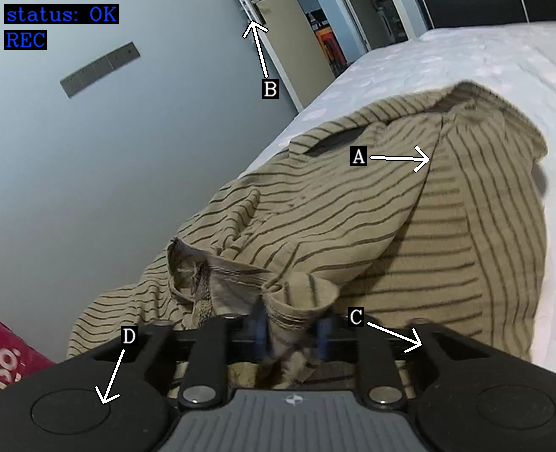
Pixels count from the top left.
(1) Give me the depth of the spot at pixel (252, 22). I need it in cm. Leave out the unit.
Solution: 160.4
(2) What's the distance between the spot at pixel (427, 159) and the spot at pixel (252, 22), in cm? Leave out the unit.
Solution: 183.3
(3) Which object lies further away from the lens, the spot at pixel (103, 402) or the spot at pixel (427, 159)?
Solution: spot at pixel (427, 159)
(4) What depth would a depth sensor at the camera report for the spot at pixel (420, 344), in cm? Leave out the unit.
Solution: 7.8
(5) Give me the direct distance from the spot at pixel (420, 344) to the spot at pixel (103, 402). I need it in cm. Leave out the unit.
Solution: 8.1
